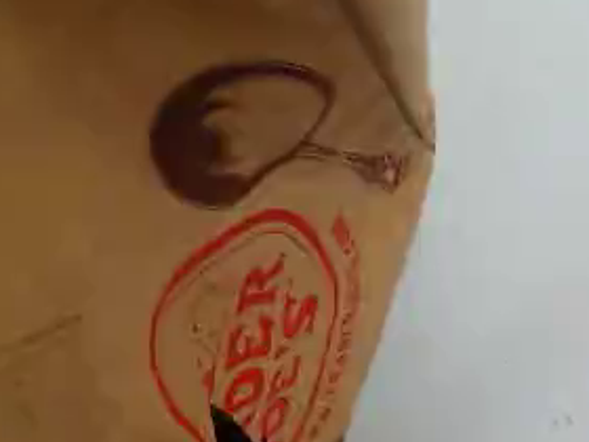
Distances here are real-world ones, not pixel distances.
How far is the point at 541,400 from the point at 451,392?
0.07 meters

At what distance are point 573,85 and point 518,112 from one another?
3.8 cm

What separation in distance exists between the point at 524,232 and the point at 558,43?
12.5 cm

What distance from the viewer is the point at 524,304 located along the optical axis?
0.40 meters

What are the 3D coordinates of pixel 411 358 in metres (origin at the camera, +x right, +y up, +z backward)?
(0.088, -0.104, -0.388)

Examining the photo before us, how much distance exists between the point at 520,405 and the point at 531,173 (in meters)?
0.17

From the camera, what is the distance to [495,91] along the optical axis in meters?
0.40

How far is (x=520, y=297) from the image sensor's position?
0.40 metres

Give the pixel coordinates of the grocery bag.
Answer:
(76,135)

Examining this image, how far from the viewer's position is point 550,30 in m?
0.41

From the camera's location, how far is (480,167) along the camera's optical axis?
399 mm

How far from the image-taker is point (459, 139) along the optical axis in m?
0.40

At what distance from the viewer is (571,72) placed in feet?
1.34

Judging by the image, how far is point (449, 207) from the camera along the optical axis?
15.62 inches

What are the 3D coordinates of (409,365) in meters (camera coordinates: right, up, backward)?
(0.087, -0.109, -0.388)
